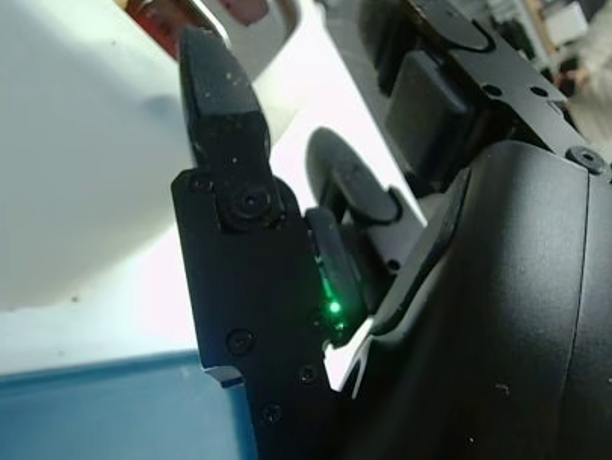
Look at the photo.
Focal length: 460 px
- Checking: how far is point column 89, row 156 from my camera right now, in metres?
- ~0.132 metres
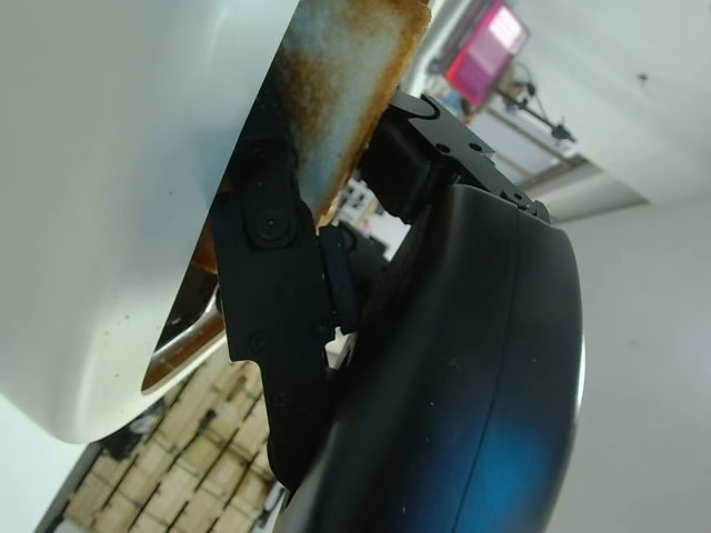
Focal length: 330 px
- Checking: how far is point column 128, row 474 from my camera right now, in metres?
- ~2.579 metres
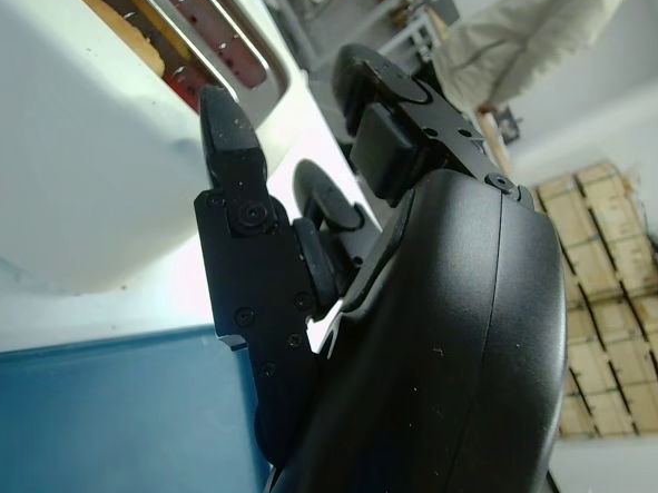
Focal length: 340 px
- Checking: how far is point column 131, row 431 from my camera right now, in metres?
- ~0.202 metres
